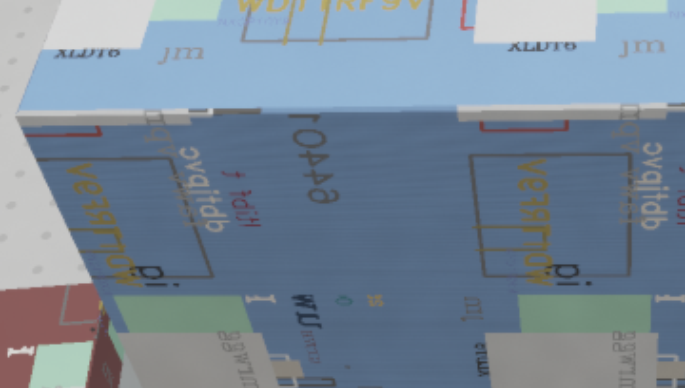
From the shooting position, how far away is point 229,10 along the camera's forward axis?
0.31 meters

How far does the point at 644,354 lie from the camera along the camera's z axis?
0.33 metres

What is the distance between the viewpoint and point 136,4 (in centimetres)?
31.8

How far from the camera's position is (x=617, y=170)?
28.7cm
